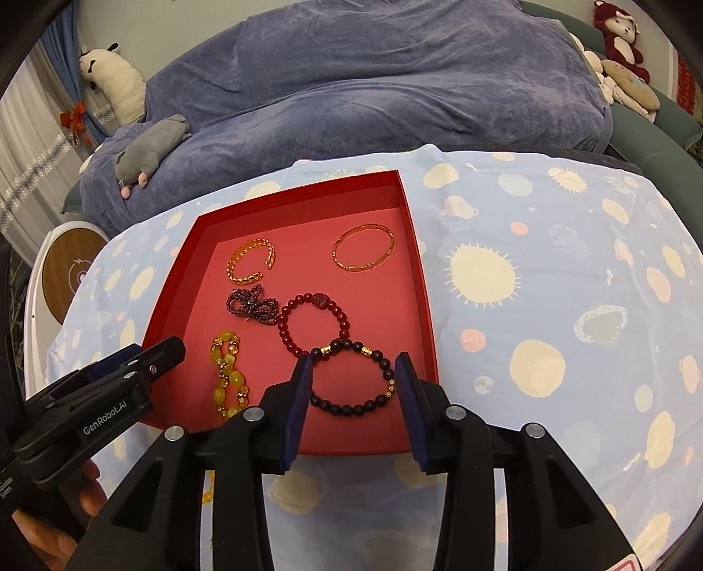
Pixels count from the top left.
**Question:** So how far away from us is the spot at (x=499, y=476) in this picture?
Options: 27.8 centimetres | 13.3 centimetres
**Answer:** 13.3 centimetres

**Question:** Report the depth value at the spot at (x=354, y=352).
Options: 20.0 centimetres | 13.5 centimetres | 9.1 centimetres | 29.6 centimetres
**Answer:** 20.0 centimetres

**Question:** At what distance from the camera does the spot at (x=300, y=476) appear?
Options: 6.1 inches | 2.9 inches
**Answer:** 6.1 inches

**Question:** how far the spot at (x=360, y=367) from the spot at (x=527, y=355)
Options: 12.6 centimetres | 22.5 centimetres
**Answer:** 12.6 centimetres

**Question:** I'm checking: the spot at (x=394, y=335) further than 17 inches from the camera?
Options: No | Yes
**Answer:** No

